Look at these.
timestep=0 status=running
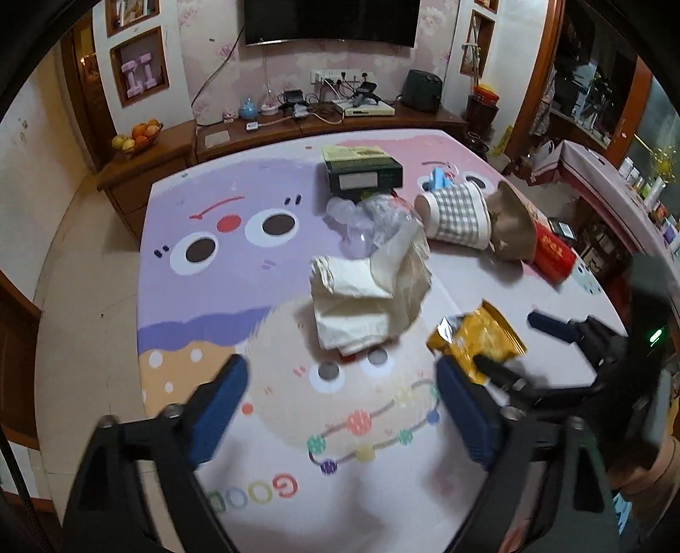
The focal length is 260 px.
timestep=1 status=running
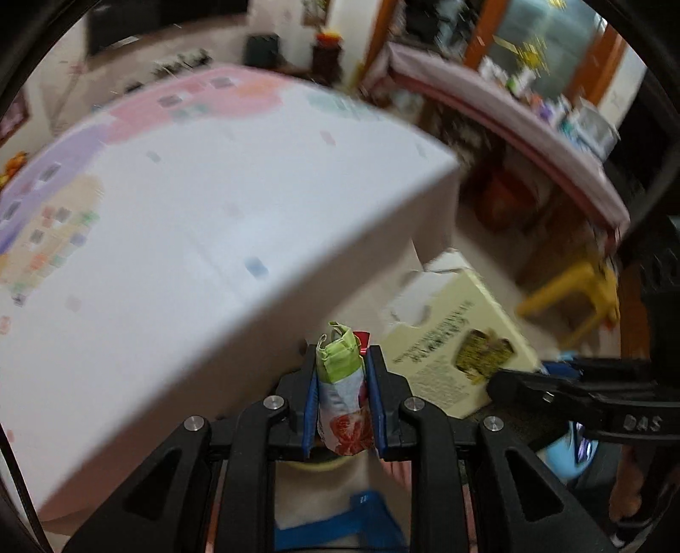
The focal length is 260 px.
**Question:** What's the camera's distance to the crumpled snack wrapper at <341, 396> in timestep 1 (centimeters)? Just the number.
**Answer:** 9.0

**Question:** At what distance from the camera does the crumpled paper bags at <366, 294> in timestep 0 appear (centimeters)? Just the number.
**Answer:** 20.5

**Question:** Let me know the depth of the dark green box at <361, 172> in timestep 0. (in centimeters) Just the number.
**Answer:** 28.2

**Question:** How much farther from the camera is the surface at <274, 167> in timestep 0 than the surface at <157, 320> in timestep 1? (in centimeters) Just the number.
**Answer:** 25.1

